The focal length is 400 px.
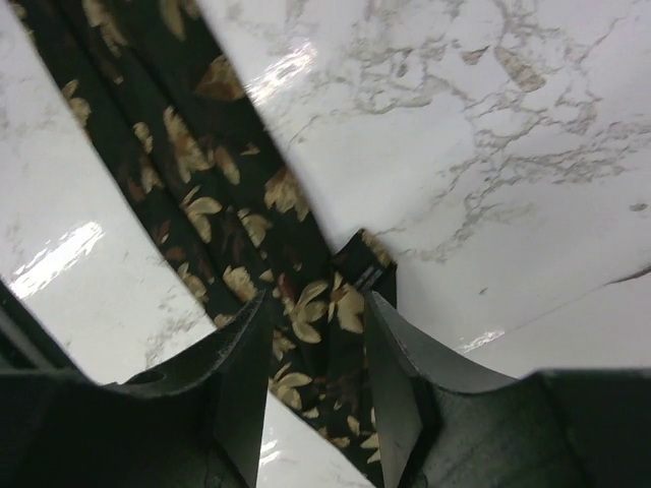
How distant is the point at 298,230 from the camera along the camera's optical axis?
198 mm

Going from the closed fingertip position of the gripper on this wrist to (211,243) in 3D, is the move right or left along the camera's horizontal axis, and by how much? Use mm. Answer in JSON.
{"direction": "left", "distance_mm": 57}

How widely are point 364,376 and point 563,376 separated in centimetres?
17.5

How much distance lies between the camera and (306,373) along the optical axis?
0.222 meters

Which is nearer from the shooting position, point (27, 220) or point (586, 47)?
point (586, 47)

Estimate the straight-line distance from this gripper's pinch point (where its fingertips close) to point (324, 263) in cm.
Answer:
5.3

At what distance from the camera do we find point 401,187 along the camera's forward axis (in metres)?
0.195

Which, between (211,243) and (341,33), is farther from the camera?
(211,243)

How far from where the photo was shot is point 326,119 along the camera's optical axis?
0.190m

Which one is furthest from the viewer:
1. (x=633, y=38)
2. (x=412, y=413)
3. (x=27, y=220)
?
(x=27, y=220)

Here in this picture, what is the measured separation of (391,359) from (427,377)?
1.5 cm

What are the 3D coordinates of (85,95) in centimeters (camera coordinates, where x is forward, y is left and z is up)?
(19.6, 11.9, 7.5)

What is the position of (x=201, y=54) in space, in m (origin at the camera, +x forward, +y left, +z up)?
(0.183, 0.056, 0.088)

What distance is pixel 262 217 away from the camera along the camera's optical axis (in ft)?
0.646

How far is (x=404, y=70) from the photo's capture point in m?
0.180

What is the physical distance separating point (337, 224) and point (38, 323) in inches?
7.88

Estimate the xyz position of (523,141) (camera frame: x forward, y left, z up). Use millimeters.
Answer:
(183, -92, 48)

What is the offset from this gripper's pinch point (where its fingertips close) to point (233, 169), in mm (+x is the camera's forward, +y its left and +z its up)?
(43, 42, 57)

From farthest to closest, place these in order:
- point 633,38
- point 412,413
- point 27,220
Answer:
point 27,220 > point 633,38 > point 412,413

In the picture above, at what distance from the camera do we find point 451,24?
173mm

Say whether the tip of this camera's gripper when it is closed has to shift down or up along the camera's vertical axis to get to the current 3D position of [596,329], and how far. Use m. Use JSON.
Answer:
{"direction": "down", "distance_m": 0.023}

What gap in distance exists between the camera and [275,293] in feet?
0.658

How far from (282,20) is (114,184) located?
12.2cm

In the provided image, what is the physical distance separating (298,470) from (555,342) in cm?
17.4

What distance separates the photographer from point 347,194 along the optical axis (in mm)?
200

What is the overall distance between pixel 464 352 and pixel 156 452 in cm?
19.5

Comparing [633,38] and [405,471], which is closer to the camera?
[405,471]
